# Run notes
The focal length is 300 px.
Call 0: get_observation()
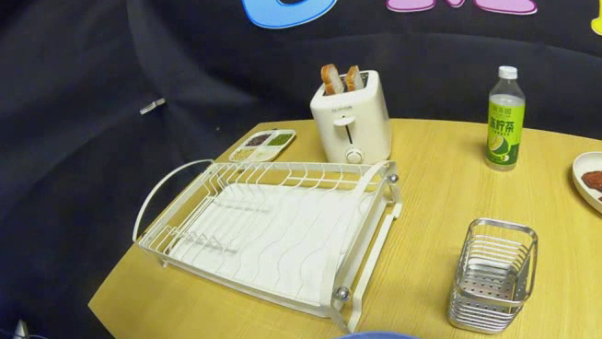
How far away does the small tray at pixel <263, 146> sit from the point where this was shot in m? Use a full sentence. The camera is 0.771 m from the small tray at pixel <263, 146>.
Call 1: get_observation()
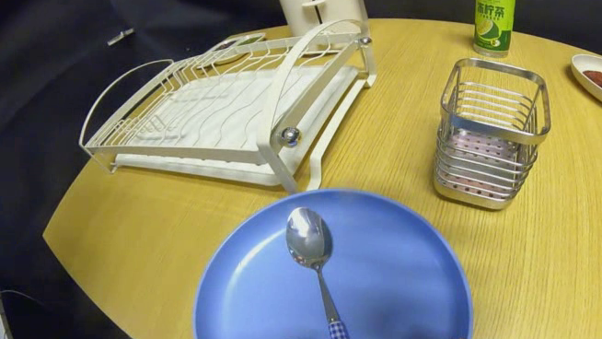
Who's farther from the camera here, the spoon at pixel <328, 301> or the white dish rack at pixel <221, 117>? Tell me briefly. the white dish rack
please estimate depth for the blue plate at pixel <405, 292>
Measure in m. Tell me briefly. 0.170 m, roughly.
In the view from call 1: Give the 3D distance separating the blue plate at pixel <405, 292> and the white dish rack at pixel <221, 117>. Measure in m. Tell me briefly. My estimate is 0.357 m.
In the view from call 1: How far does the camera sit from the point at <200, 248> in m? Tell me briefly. The point at <200, 248> sits about 0.267 m away.
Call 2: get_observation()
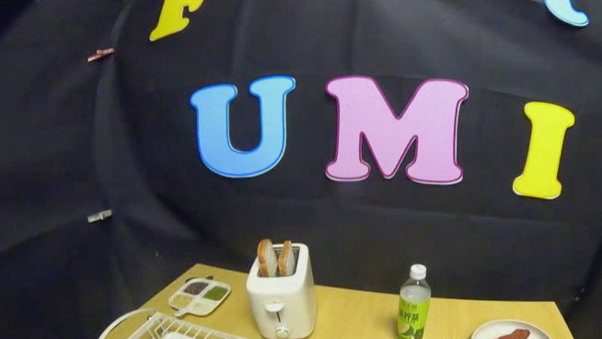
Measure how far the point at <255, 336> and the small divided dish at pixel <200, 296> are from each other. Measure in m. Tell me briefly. Looks like 0.238 m.
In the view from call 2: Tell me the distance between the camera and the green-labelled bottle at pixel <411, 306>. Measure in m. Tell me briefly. 0.460 m, roughly.
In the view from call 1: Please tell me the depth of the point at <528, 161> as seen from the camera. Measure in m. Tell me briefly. Close to 0.152 m.
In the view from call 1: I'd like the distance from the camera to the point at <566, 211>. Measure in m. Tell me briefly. Its depth is about 0.172 m.
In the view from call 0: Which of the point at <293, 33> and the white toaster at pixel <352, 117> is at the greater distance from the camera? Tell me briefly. It's the point at <293, 33>.
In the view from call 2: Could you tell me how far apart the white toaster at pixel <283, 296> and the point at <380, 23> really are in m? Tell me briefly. Estimated: 0.752 m.
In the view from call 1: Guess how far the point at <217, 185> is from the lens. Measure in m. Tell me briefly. 0.320 m from the camera.
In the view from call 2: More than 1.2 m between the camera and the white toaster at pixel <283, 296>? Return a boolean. False
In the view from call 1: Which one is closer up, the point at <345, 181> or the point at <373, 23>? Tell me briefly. The point at <345, 181> is nearer.
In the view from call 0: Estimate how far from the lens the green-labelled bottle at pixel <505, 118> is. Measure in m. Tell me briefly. About 0.389 m.
